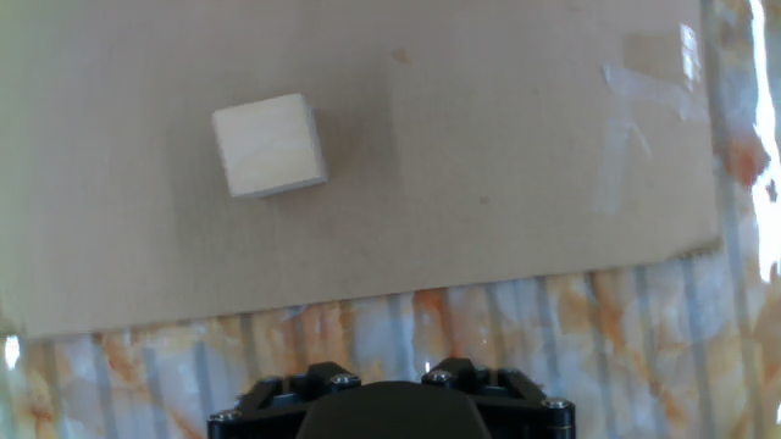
### the block at column 266, row 129, width
Tell me briefly.
The estimated width of the block at column 266, row 129 is 6.6 cm.

### What is the distance between the camera and the block at column 266, row 129? Tell me briefly.
The estimated depth of the block at column 266, row 129 from the camera is 37.6 cm.

